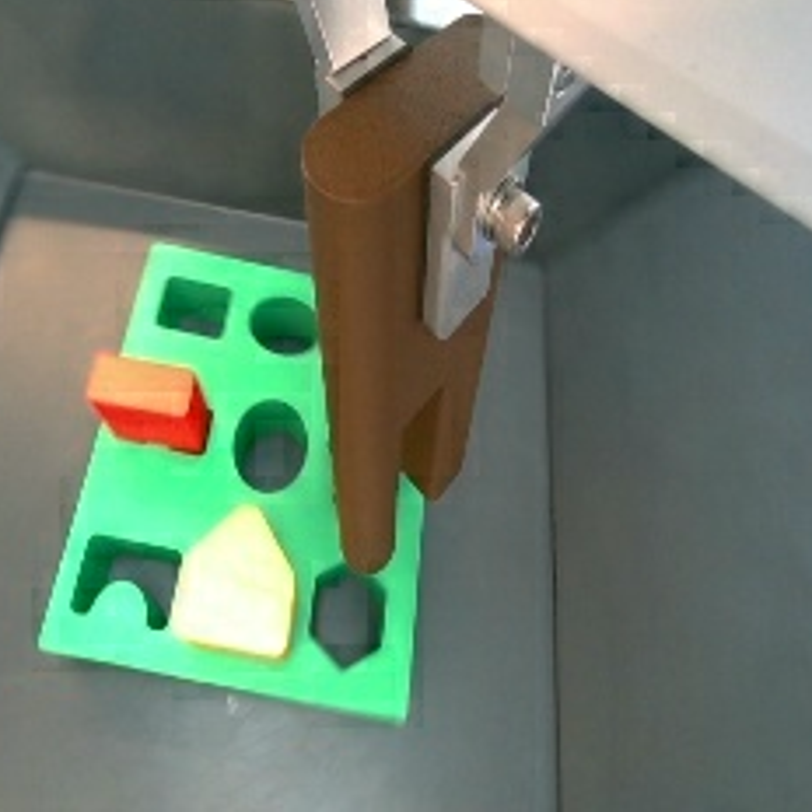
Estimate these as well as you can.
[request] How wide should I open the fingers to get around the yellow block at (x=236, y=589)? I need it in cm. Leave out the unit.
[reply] 6.2
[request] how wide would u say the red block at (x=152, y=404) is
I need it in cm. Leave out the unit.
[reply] 4.8
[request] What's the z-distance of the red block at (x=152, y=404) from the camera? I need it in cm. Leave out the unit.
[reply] 33.4
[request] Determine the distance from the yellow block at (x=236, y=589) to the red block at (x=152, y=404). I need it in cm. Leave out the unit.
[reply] 10.1
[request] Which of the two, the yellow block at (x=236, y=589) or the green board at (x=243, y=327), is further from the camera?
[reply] green board
